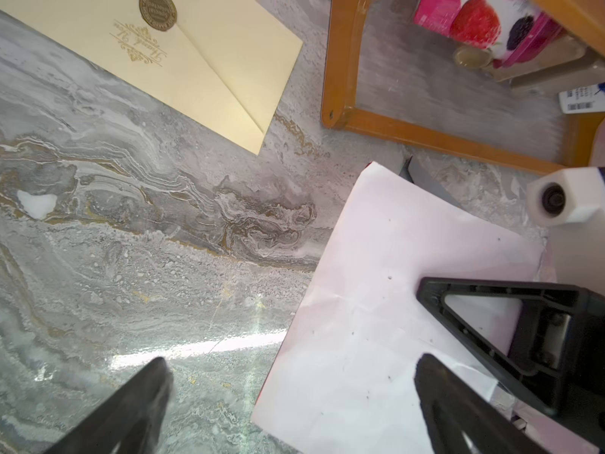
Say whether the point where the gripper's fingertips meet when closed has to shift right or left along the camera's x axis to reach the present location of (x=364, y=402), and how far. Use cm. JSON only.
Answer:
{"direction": "right", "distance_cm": 4.2}

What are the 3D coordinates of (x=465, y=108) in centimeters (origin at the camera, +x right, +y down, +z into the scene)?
(21.0, -14.3, 33.3)

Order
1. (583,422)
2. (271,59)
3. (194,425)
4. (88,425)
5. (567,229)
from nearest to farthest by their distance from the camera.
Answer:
(88,425), (583,422), (567,229), (271,59), (194,425)

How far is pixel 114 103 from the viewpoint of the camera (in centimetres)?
18.2

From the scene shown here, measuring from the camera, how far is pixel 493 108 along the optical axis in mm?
355

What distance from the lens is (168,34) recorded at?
0.614ft

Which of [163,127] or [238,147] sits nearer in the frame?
[163,127]

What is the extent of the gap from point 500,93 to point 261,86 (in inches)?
13.25

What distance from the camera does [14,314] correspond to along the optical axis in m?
0.175

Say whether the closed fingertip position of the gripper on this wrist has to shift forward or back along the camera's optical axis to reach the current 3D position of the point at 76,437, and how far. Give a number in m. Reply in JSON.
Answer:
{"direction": "back", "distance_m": 0.036}

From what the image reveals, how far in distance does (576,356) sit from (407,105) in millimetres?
251

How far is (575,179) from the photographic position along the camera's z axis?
16.2 cm

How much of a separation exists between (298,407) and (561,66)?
430 mm

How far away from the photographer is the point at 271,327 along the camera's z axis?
0.880 ft

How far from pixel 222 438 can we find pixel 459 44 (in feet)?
1.530

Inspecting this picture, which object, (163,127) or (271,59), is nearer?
(163,127)

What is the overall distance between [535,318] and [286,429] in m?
0.158

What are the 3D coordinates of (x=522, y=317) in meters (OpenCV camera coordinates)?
(0.132, 0.051, 0.158)

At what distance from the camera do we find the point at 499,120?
36.5 centimetres

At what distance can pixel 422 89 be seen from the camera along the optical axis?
0.990ft

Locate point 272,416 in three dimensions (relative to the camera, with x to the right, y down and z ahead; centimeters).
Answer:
(-1.9, 10.9, 15.7)

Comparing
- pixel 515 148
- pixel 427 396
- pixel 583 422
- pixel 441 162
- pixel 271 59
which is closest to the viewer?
pixel 427 396

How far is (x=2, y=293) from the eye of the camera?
0.171 metres

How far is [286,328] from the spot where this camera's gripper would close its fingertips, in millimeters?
189

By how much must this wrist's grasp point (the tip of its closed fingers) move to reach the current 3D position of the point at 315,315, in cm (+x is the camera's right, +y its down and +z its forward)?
(1.2, 0.4, 7.0)

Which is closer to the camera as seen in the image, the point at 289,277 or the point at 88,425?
the point at 88,425

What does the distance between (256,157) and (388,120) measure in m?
0.144
